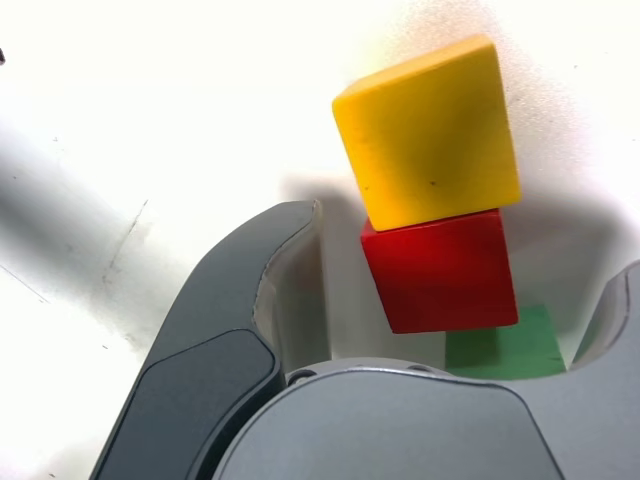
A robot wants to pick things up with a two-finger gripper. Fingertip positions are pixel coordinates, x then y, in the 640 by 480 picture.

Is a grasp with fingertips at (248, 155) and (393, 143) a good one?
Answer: No

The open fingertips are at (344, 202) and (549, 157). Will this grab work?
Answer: Yes

